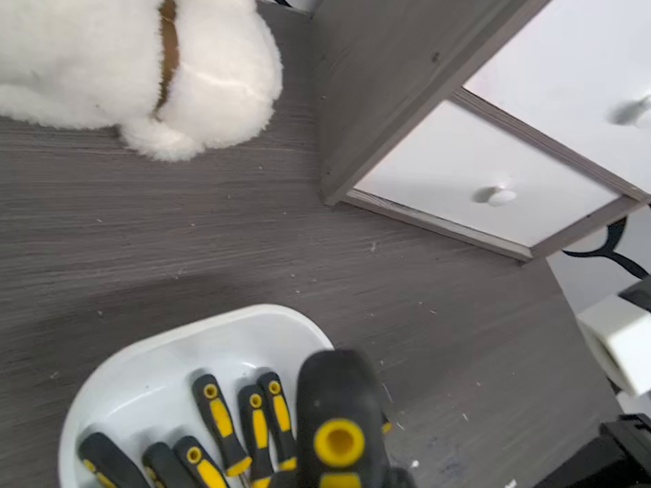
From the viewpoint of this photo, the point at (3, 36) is 241 millimetres away.
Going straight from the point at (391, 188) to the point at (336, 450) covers 405 millimetres.
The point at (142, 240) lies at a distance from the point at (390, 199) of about 252 millimetres.
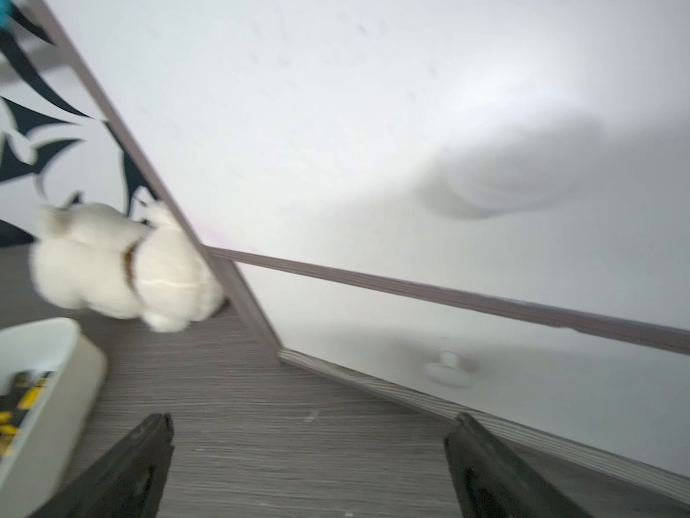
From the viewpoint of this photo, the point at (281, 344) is 272 millimetres away.
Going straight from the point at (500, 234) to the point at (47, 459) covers 419 millimetres.
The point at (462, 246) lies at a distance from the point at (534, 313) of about 43 millimetres.
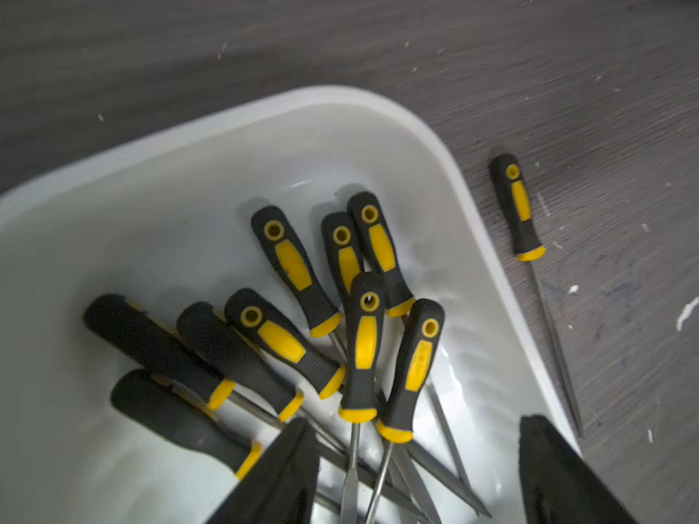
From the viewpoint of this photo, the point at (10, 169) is 165 millimetres away.
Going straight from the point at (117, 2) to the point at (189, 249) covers 107 millimetres.
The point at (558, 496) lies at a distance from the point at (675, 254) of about 275 millimetres.
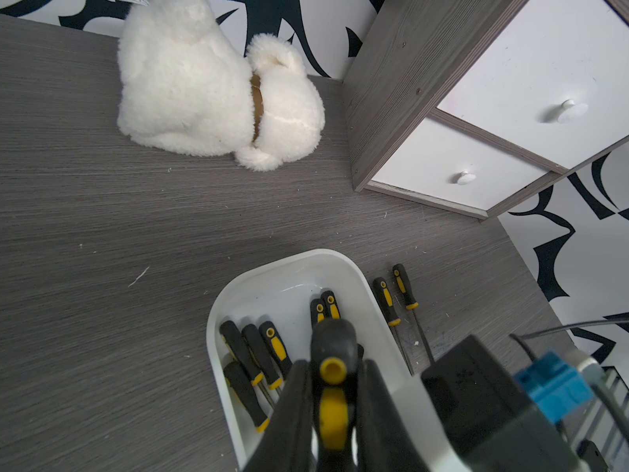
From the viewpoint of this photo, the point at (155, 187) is 310 millimetres away.
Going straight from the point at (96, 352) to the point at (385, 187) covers 404 millimetres.
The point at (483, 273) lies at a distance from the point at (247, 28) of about 591 millimetres.
